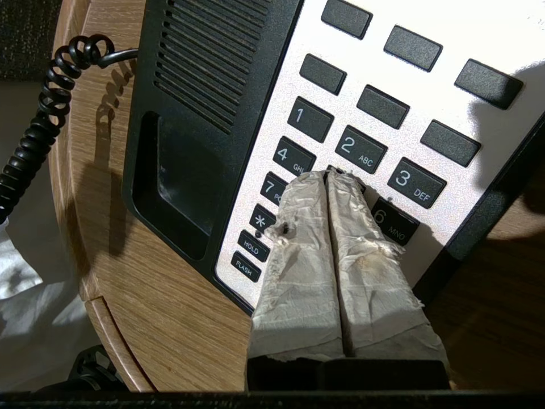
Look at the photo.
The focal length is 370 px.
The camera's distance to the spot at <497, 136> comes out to 9.0 centimeters.
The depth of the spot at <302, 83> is 12.0 centimeters.
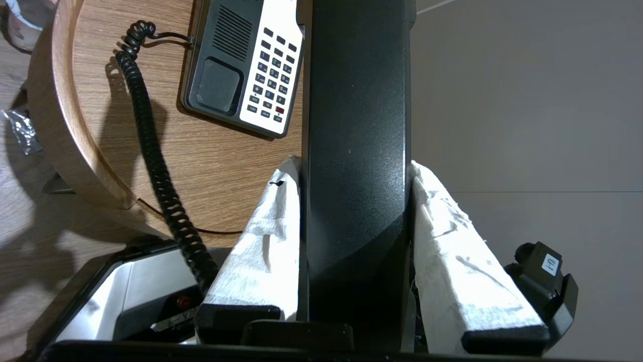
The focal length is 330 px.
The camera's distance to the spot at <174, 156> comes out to 39.7 centimeters.
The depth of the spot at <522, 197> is 72.9 centimeters.
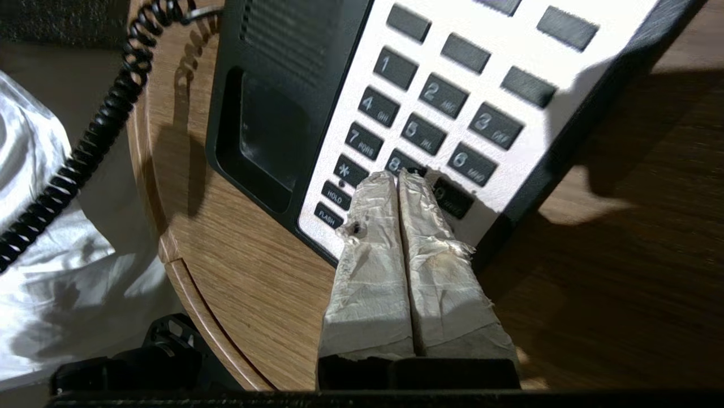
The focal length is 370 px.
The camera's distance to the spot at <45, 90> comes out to 44.3 centimeters.
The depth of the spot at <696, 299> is 13.0 centimeters.
